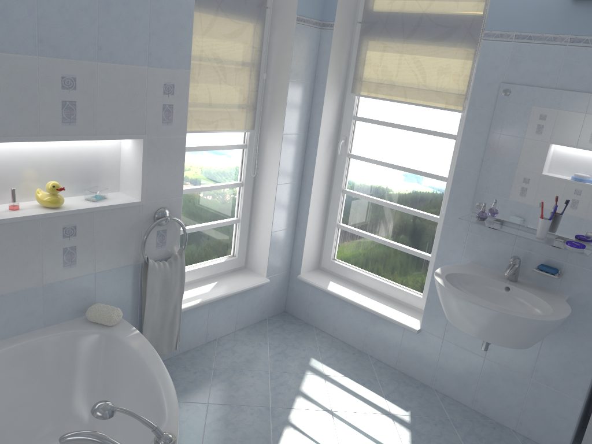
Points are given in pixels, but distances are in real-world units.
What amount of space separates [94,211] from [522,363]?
7.64 feet

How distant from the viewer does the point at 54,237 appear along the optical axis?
2.31 m

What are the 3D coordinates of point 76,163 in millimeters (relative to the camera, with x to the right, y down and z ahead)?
(-1068, -283, 2495)

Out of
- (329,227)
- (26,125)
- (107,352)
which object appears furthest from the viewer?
(329,227)

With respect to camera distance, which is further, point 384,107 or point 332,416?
point 384,107

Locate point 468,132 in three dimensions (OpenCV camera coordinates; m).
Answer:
(0.92, -0.48, 2.75)

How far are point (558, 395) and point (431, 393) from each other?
2.28ft

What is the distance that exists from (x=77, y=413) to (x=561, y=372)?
7.80ft

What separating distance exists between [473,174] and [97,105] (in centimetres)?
192

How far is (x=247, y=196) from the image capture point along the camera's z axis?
346 centimetres

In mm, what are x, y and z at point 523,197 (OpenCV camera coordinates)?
(1156, -125, 2606)

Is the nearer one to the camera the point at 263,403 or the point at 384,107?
the point at 263,403

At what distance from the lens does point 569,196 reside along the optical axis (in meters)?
2.47

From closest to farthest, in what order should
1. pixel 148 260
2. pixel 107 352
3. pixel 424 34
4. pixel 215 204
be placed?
pixel 107 352, pixel 148 260, pixel 424 34, pixel 215 204

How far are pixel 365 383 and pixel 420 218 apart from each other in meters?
1.07

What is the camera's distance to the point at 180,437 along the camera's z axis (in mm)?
2452

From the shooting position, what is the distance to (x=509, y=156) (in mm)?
2624

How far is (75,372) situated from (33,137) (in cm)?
109

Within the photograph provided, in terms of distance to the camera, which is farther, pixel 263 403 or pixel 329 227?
pixel 329 227

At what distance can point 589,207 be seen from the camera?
242cm

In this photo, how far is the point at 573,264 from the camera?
2.50 meters

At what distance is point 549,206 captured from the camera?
2.53m

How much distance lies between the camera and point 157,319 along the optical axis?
9.29ft
